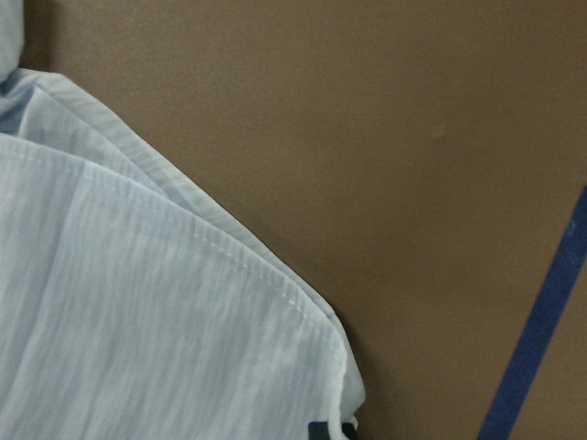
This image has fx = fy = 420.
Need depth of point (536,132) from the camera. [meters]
I'd say 0.154 meters.
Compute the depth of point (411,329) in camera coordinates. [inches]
Estimated at 6.2 inches.
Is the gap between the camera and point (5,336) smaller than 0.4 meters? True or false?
true
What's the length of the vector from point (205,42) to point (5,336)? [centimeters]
~14.5 centimeters
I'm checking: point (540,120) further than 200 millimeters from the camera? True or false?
false
